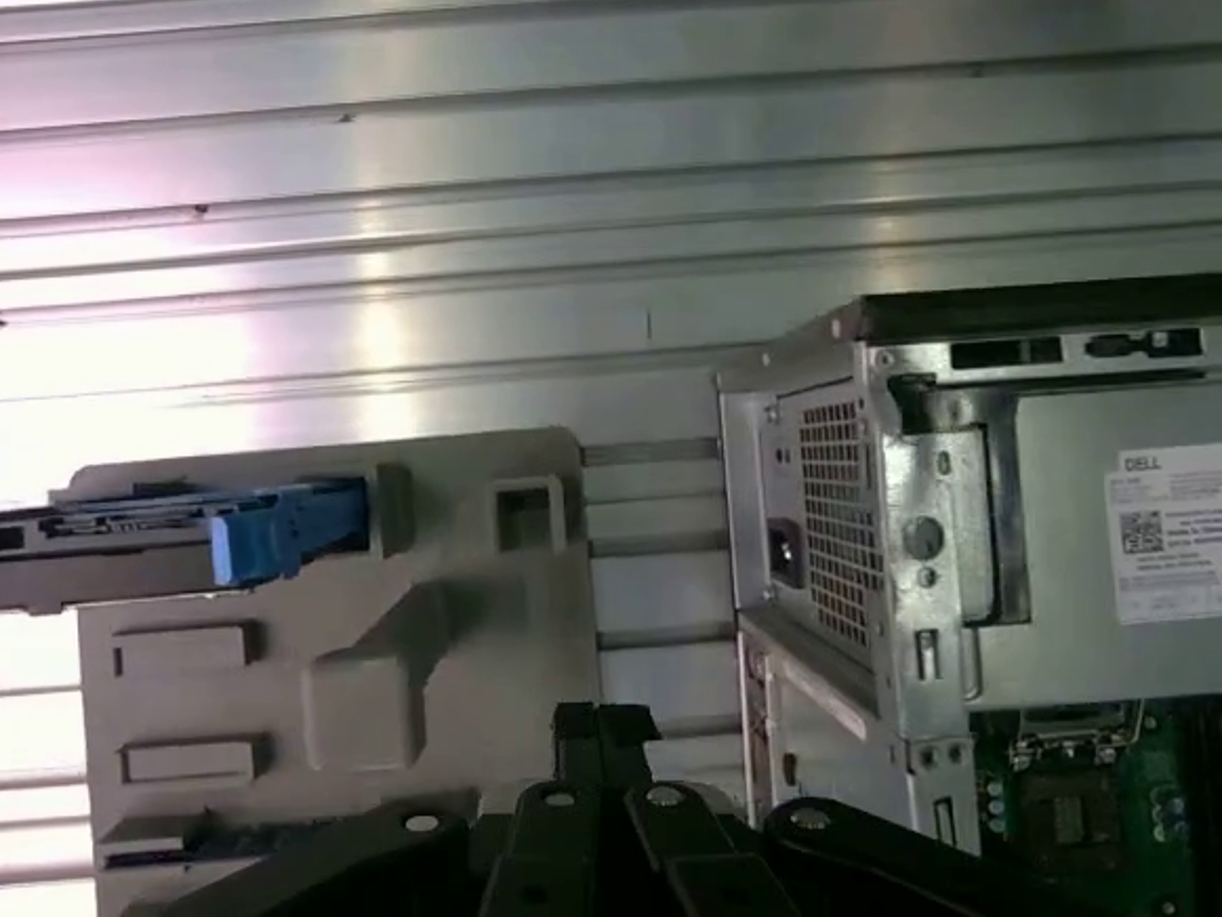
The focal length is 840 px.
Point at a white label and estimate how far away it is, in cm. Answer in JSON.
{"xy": [1164, 495], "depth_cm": 20.4}
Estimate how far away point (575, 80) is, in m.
0.370
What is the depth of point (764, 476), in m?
0.342
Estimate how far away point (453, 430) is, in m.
0.362
